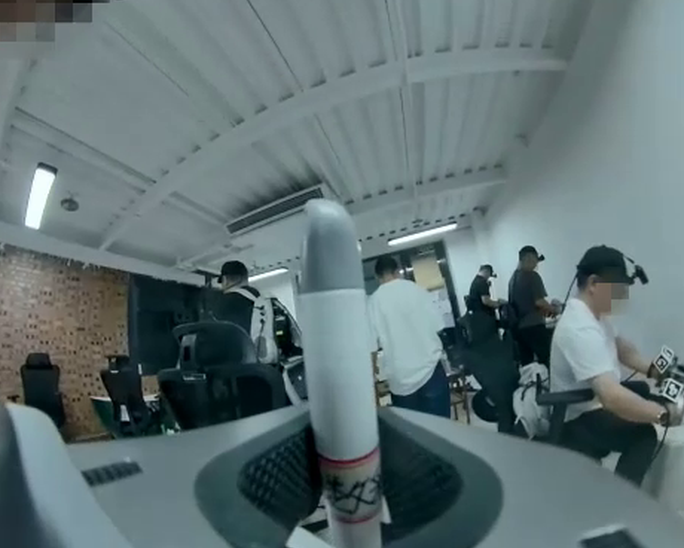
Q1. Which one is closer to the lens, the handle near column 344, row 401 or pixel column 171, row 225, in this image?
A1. The handle near column 344, row 401.

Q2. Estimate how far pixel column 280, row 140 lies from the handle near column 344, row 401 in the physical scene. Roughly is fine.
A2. 2.3 m.

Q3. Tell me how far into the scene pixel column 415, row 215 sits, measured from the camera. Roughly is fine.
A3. 3.8 m.

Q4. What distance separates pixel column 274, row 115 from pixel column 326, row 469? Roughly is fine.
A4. 2.0 m.

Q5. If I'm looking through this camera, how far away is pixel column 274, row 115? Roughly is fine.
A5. 1.5 m.

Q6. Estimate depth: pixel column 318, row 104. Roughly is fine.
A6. 1.4 m.

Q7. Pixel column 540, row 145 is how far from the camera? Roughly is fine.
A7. 1.7 m.

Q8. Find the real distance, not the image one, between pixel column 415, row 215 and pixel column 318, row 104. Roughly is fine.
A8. 2.8 m.

